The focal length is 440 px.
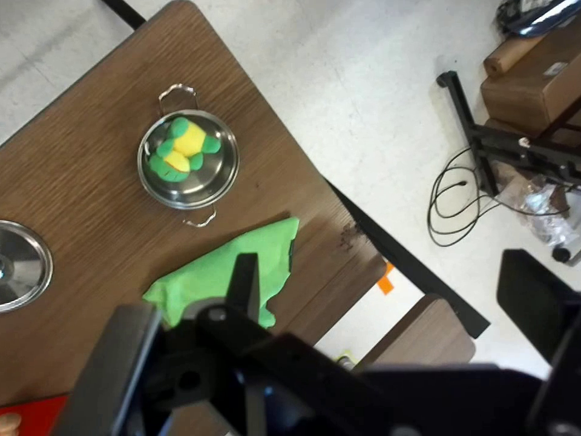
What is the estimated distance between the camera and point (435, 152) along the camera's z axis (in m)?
1.57

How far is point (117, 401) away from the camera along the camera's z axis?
0.09 m

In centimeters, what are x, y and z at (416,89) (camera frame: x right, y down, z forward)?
(41.0, -41.8, 143.6)

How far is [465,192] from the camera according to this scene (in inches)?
67.07

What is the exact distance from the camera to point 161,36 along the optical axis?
0.41m

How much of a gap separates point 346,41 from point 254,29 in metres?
0.28

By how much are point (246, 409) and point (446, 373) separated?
1.74 inches

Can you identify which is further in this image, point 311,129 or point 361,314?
point 361,314

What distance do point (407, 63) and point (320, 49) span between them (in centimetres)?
31.0

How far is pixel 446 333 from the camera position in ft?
1.37

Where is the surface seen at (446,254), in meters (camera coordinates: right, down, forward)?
(0.635, 0.149, 1.786)

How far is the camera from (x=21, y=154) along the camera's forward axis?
0.40 meters

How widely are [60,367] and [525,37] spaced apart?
159.0 cm

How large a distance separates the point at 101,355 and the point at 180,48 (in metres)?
0.38

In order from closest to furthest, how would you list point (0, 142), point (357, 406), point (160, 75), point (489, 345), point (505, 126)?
point (357, 406)
point (160, 75)
point (0, 142)
point (505, 126)
point (489, 345)

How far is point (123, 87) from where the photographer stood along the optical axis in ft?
1.35

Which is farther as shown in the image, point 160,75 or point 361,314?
point 361,314

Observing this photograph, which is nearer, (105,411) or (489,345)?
(105,411)

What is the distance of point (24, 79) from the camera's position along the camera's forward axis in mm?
1054

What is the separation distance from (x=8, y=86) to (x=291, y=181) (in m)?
0.88

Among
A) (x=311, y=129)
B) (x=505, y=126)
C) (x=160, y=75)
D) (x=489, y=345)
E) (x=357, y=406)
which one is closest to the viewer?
(x=357, y=406)

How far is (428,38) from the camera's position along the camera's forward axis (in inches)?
54.46

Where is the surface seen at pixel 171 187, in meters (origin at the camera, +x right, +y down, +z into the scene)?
(-0.119, -0.031, 0.452)
